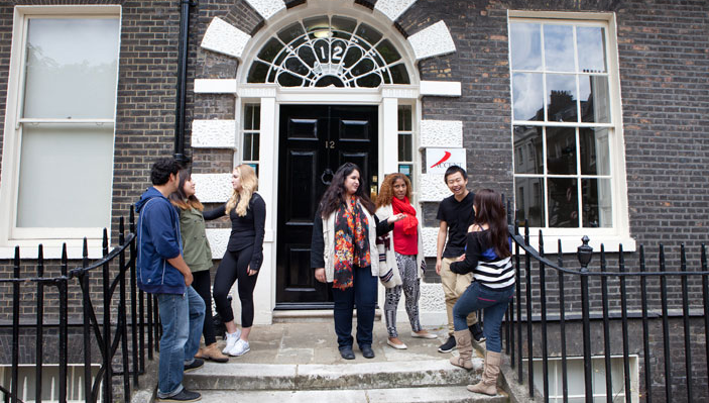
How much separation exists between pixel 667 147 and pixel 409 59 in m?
3.28

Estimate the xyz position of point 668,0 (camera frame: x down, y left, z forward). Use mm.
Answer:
(-2510, -3918, 5790)

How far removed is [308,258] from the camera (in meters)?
5.61

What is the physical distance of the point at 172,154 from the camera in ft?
17.2

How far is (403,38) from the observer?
5617 mm

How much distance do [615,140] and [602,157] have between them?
0.24 metres

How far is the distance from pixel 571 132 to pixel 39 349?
5.84 metres

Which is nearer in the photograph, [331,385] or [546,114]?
[331,385]

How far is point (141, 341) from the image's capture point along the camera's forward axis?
11.7 ft

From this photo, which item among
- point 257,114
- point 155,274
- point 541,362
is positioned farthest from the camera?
point 257,114

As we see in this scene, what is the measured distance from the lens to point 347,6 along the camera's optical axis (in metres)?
5.62

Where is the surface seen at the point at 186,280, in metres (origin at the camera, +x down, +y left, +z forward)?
(0.57, 1.23, 3.35)

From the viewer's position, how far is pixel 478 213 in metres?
3.43

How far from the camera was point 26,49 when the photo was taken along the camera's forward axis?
5.53 meters

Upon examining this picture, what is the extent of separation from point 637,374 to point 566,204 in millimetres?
2034

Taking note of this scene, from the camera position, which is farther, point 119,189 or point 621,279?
point 119,189

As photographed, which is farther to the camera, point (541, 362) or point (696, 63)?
point (696, 63)

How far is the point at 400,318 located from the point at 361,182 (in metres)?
1.99

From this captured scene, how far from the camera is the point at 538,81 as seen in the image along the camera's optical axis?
19.2 feet

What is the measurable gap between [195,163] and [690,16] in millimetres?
6319

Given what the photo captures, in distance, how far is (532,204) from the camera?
224 inches

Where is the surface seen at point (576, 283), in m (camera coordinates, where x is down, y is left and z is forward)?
(0.97, -2.64, 5.54)

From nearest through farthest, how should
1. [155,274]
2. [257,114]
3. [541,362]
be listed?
1. [155,274]
2. [541,362]
3. [257,114]
